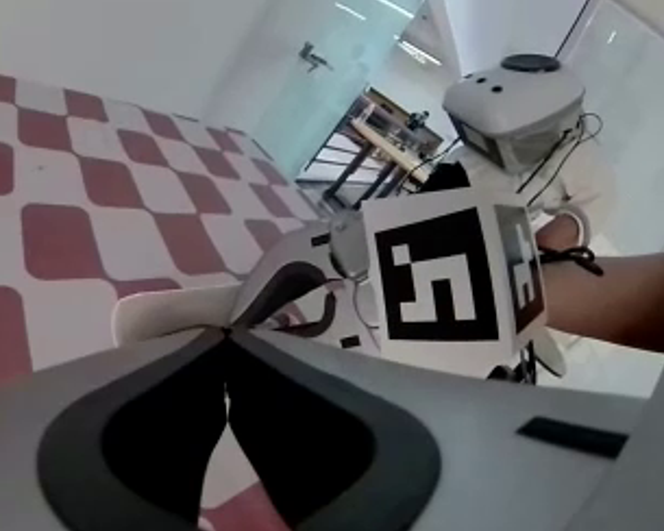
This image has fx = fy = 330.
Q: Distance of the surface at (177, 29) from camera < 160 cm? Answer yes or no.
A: yes
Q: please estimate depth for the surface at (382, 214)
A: 16.2 cm
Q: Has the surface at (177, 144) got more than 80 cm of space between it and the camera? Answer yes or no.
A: no
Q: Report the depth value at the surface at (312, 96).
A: 167.0 cm
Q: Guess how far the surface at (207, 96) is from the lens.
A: 119.7 cm
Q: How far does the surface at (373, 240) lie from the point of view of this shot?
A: 16.7 cm
